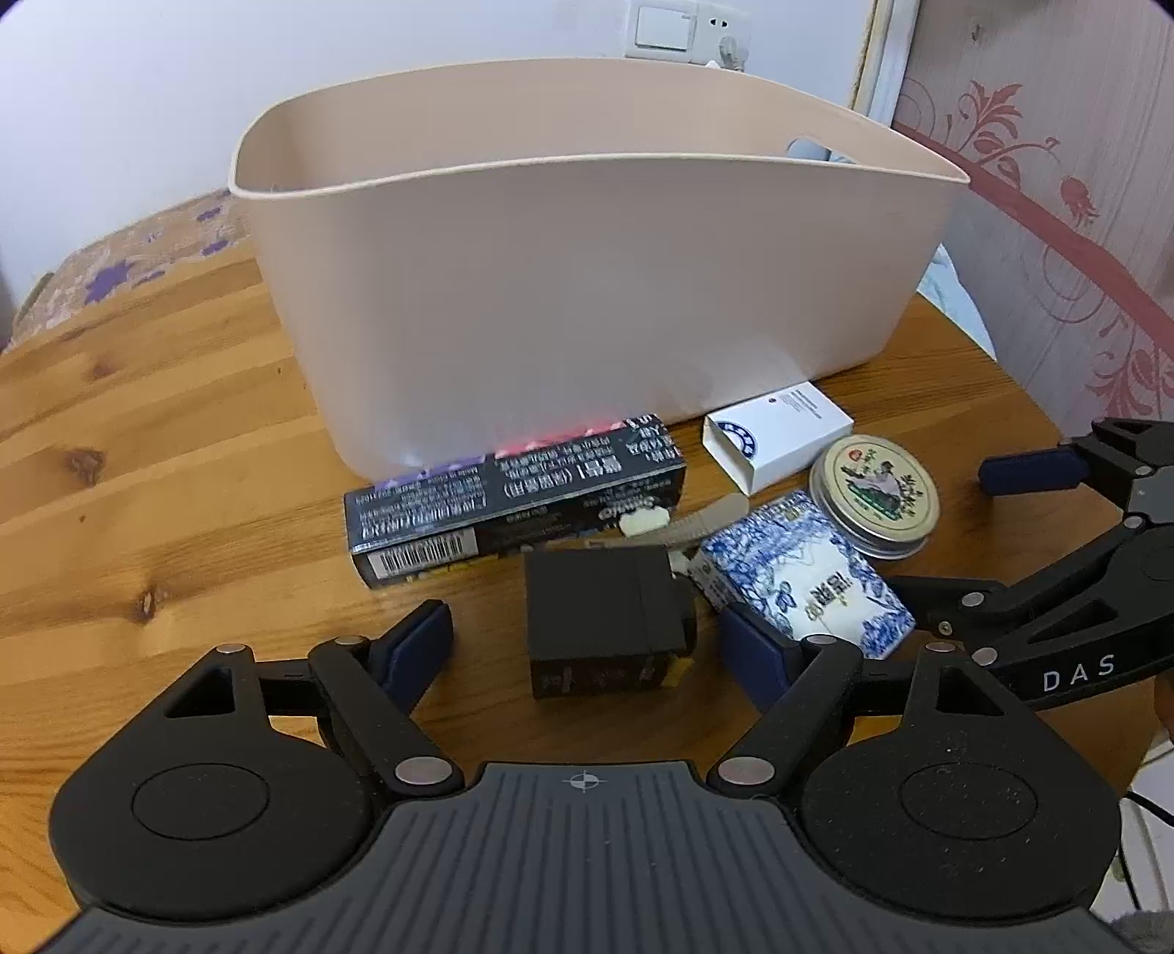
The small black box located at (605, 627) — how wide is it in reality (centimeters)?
Close to 3.8 centimeters.

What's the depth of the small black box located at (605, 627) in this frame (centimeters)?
I'd estimate 13.0 centimeters.

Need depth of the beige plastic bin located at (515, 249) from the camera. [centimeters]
11.9 centimeters from the camera.

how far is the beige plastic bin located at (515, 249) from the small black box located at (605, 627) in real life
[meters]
The distance is about 0.093 meters.

